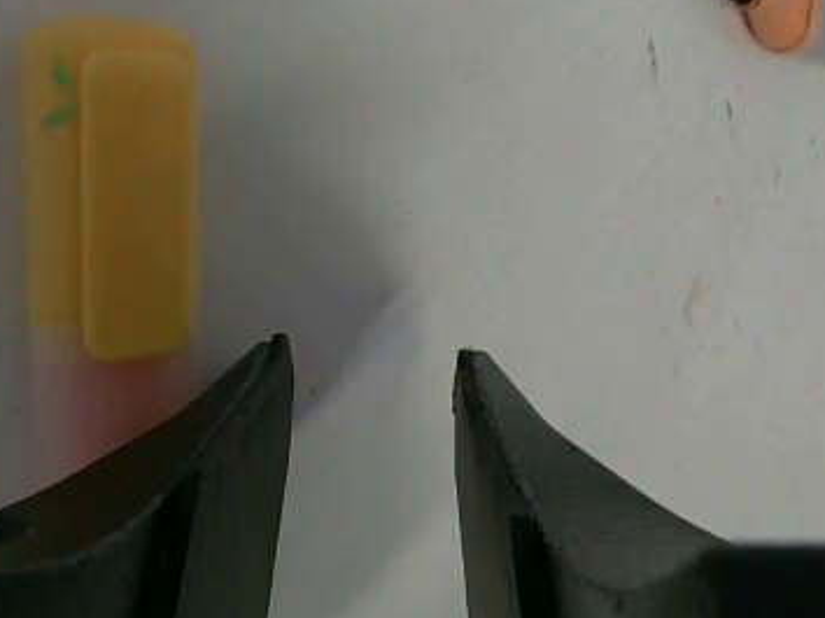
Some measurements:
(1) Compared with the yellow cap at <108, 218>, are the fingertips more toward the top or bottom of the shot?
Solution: Bottom
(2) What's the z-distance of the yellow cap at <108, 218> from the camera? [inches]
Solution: 4.6 in
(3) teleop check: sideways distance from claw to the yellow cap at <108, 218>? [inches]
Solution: Left by 1.3 in
